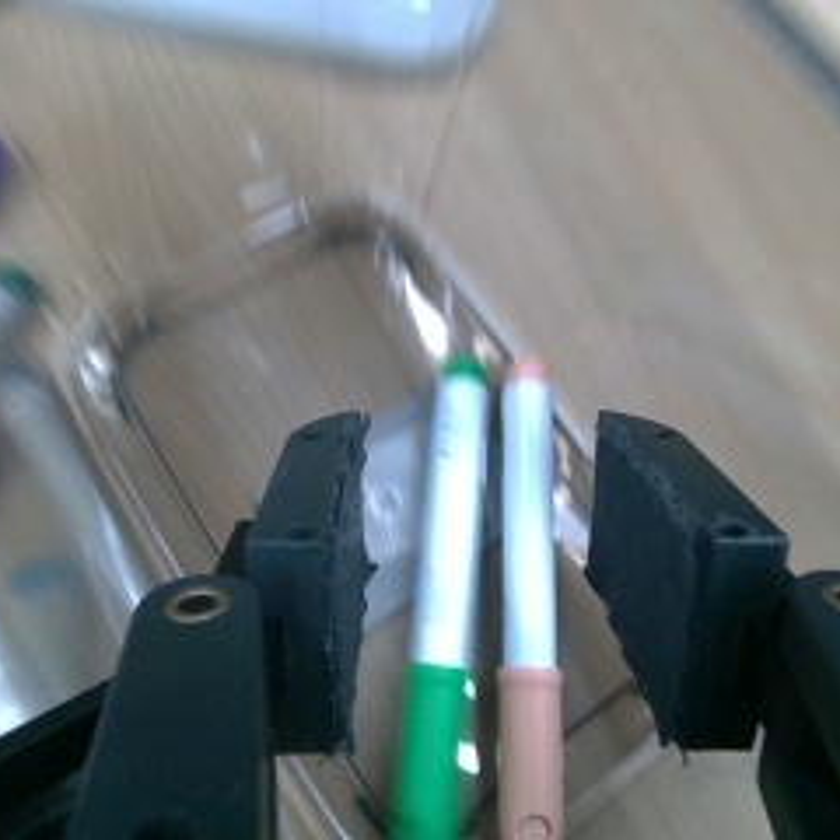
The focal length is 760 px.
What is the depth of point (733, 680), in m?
0.075
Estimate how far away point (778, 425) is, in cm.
25.6
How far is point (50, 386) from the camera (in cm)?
22.3
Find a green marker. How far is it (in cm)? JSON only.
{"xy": [428, 775], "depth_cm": 18.9}
